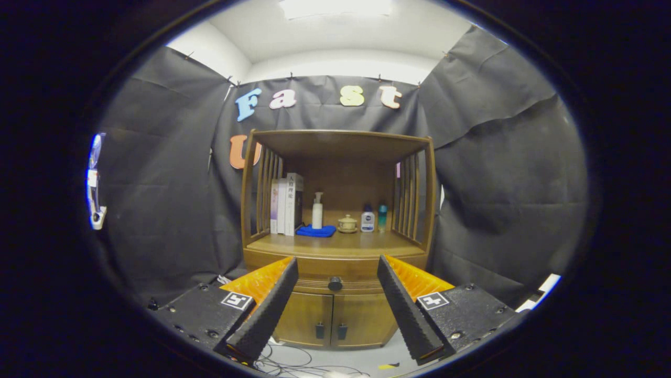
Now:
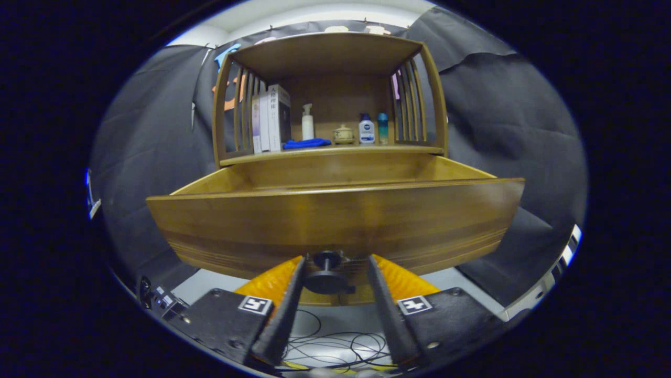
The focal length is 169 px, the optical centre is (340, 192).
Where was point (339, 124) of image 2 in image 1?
[344, 213]
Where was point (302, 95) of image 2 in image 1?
[314, 178]
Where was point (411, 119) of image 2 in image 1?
[406, 215]
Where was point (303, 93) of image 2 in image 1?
[316, 176]
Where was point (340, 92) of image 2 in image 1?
[348, 180]
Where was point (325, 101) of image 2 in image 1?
[335, 188]
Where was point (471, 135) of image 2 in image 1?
[462, 213]
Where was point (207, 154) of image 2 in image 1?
[219, 205]
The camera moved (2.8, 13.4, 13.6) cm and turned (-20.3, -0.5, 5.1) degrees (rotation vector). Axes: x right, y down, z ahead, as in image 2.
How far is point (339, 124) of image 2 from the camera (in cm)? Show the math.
In image 1: (344, 213)
Lens distortion: too large to triangulate
Depth by eye ~ 62.2 cm
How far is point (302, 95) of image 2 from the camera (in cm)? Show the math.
In image 1: (314, 178)
Lens distortion: too large to triangulate
Depth by eye ~ 56.9 cm
